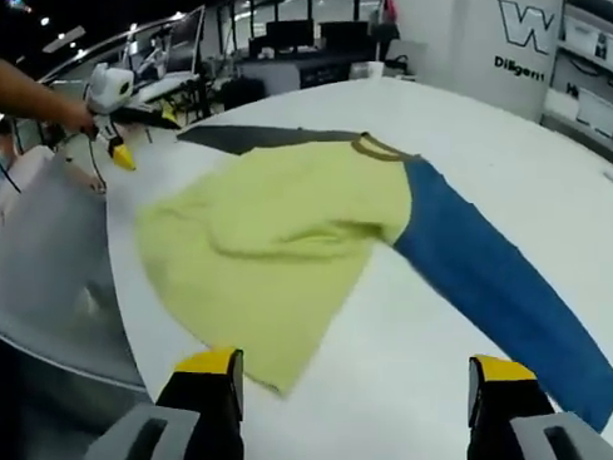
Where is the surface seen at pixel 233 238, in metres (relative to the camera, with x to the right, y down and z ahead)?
(-0.084, 0.010, 0.298)

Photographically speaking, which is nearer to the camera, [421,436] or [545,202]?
[421,436]

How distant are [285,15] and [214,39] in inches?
87.07

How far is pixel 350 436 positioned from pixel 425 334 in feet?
0.339

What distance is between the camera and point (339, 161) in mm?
406

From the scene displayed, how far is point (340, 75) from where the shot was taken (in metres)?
2.250

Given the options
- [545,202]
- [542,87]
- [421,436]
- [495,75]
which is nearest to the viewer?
[421,436]

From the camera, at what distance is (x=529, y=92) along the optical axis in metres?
1.494

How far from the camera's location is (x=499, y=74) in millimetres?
1648

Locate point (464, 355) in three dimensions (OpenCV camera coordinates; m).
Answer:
(0.123, 0.102, 0.168)

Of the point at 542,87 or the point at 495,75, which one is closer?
the point at 542,87

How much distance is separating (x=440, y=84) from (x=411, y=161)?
2.295m

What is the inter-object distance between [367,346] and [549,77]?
2.600m

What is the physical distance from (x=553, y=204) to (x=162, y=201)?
640 millimetres

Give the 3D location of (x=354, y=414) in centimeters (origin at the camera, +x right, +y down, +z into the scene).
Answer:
(2.8, 12.9, 15.1)

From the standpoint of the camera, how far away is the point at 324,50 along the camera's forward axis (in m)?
2.511

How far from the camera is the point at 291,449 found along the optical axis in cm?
13.5

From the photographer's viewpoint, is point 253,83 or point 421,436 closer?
point 421,436

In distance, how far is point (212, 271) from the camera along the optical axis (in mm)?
263

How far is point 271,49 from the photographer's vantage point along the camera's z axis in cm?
229.3

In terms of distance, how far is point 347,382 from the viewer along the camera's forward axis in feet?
0.558

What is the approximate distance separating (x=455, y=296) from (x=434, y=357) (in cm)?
6.6

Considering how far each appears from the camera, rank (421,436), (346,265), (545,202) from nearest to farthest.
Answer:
(421,436) → (346,265) → (545,202)
